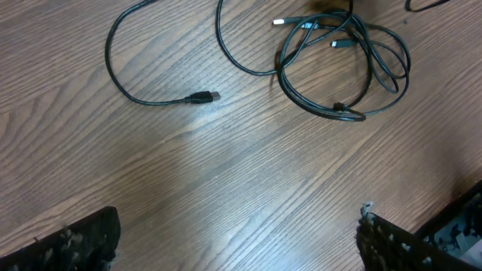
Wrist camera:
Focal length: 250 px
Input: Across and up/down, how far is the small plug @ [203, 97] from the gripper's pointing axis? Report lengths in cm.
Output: left by 5.1 cm, down by 2.7 cm
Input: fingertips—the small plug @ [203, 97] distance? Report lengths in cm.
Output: 25.7 cm
